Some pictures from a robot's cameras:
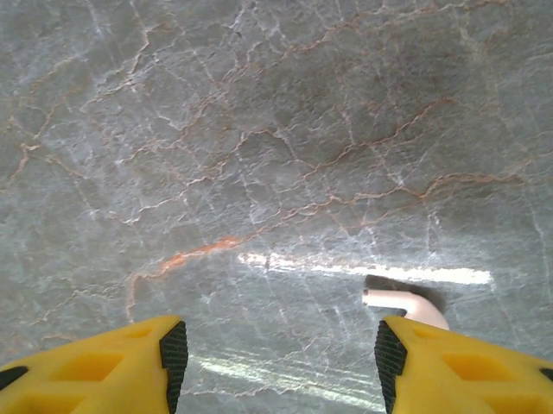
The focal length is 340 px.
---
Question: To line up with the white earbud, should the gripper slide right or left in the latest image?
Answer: Right

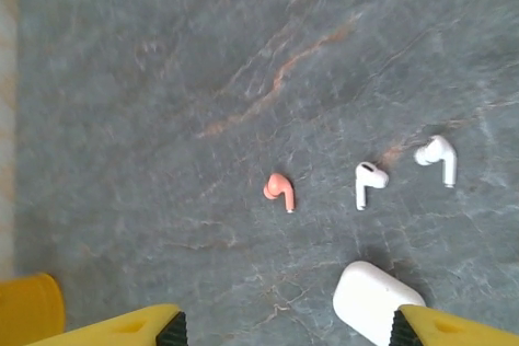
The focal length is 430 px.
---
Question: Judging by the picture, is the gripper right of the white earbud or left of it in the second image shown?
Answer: Left

